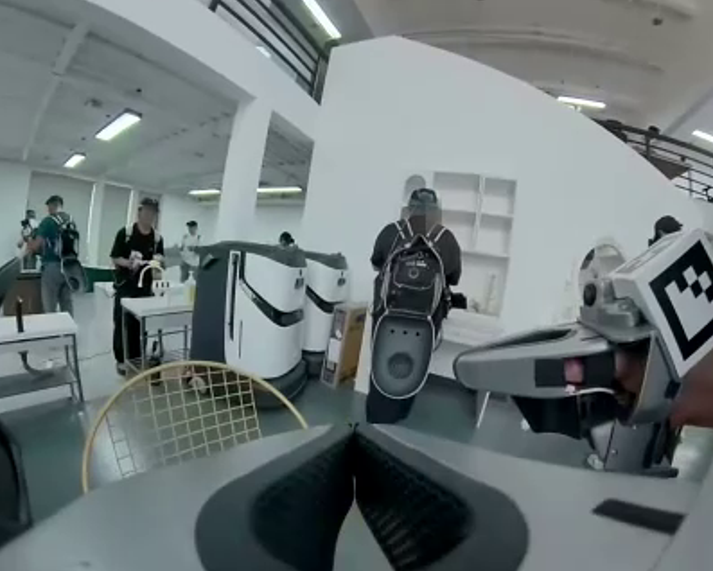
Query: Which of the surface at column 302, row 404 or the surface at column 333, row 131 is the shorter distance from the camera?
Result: The surface at column 302, row 404.
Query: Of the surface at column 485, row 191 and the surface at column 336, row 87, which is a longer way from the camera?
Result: The surface at column 336, row 87.
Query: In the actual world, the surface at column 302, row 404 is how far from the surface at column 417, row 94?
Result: 2.95 m.
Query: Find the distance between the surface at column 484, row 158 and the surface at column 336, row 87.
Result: 1.84 m.
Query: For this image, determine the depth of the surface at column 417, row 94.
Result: 2.34 m.
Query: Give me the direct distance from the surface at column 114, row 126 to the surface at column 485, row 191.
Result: 3.93 m.
